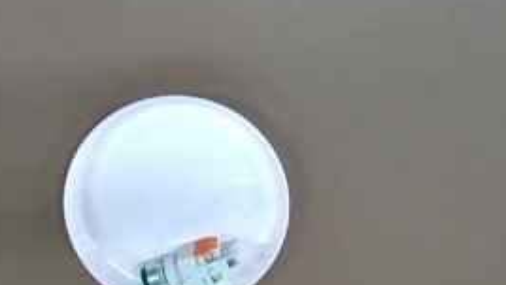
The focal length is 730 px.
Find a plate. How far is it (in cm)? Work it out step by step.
Position in the image: (176, 170)
Opposite edges: (65, 204), (287, 204)
Apparent size = 287 - 65 = 222 px
Actual size: about 18.3 cm
Depth = focal length * actual size / apparent size = 730 * 18.3 / 222 = 60.2 cm
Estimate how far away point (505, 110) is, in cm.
59.5
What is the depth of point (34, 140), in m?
0.607
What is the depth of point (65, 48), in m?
0.592
